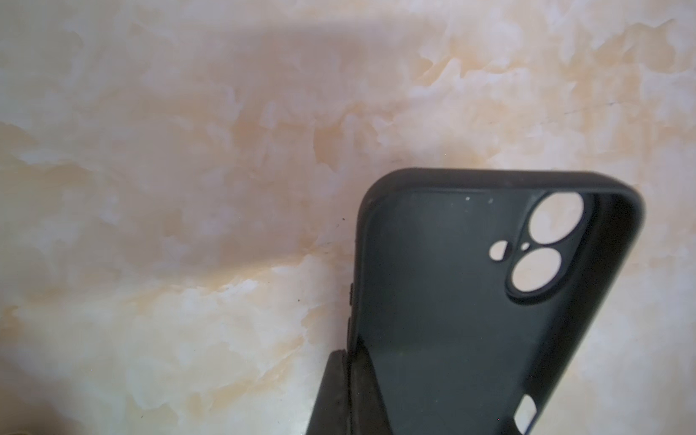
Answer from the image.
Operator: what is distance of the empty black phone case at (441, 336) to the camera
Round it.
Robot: approximately 0.11 m
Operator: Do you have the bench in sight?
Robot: no
